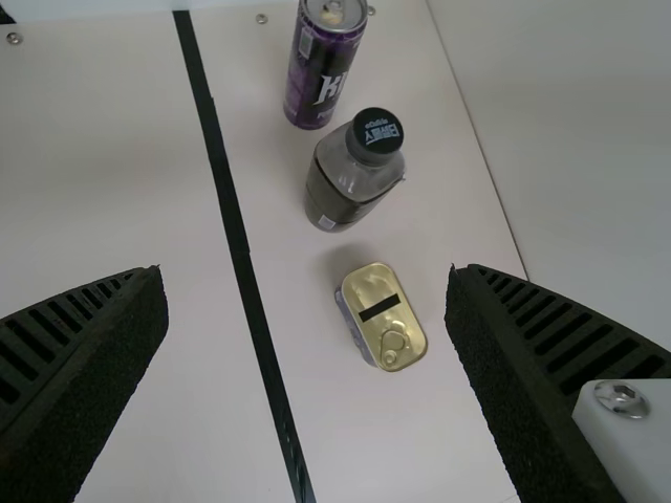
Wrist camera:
Estimate the distance from the camera to point x=89, y=180.
[A] 25.2 centimetres
[B] 40.3 centimetres

[B] 40.3 centimetres

Between point x=352, y=16 and point x=579, y=41, what's the distance?
[A] 9.6 centimetres
[B] 20.4 centimetres

[B] 20.4 centimetres

Which is nearest the camera out of point x=579, y=41 and point x=160, y=121?
[A] point x=579, y=41
[B] point x=160, y=121

[A] point x=579, y=41

what's the real distance point x=43, y=441 to point x=160, y=121
[A] 42.8 centimetres
[B] 63.4 centimetres

[A] 42.8 centimetres

